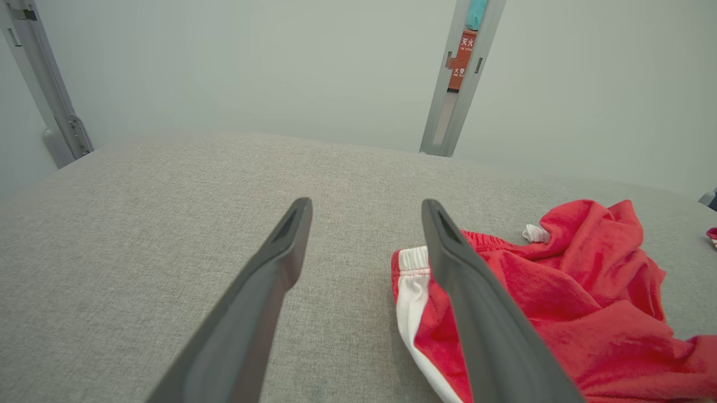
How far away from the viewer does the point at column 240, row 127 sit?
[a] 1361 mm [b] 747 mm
[b] 747 mm
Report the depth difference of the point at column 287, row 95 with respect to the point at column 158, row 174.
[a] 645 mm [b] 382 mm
[b] 382 mm
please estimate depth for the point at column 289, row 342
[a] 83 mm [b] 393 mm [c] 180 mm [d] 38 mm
[c] 180 mm
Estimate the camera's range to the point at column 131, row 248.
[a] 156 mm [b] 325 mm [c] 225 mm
[c] 225 mm
